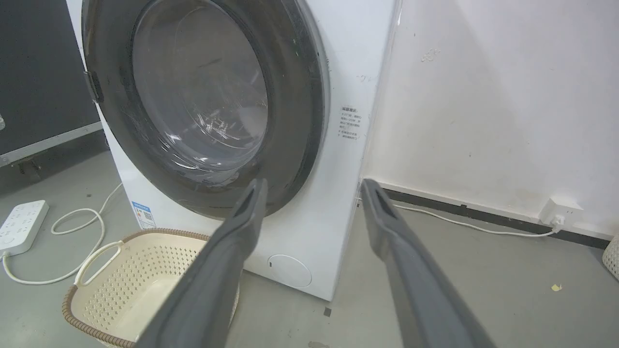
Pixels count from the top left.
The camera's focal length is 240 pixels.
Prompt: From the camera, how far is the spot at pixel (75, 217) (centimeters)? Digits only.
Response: 78.9

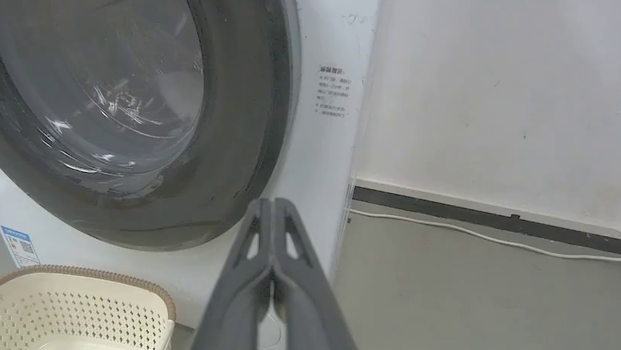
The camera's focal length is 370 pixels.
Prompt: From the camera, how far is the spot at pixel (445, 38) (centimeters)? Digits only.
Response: 80.7

